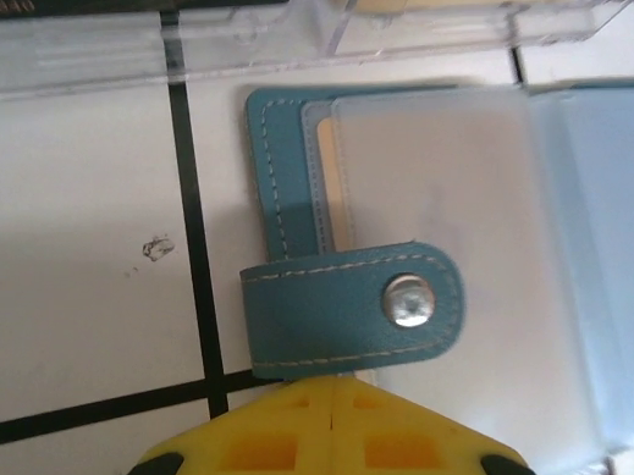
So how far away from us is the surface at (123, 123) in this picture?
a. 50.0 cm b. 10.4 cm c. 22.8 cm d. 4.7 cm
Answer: b. 10.4 cm
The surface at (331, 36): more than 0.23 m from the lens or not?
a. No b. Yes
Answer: a. No
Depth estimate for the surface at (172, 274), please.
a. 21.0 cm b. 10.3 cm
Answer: b. 10.3 cm
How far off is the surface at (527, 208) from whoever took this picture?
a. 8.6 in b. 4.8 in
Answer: b. 4.8 in
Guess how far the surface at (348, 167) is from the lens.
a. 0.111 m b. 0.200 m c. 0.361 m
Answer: a. 0.111 m
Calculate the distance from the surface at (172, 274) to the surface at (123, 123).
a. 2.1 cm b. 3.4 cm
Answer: b. 3.4 cm
